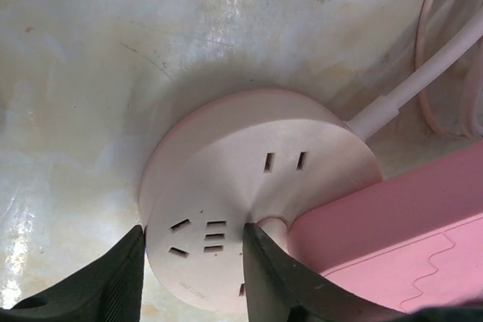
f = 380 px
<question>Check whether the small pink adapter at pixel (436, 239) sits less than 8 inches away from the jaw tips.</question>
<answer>yep</answer>
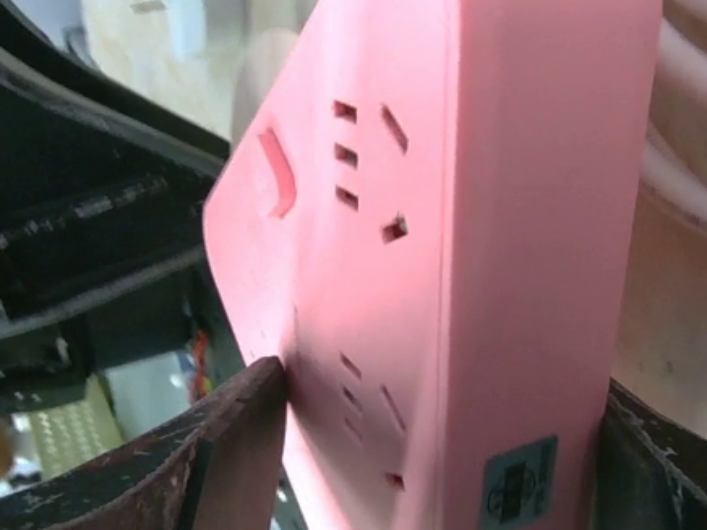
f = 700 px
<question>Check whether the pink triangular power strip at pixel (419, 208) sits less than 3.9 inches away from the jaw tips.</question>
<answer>yep</answer>
